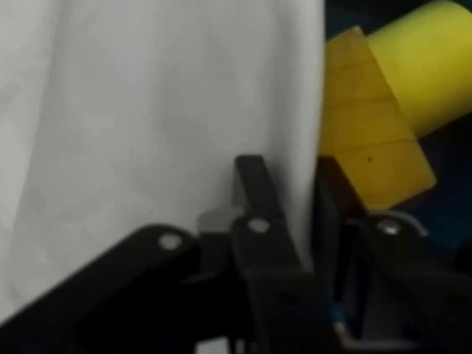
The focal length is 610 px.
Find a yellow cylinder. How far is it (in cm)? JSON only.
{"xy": [435, 50], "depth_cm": 18.4}
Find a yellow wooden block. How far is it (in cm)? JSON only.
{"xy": [368, 136], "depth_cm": 17.3}
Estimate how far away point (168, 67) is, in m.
0.18
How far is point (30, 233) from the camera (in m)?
0.22
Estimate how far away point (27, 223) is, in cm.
22.0
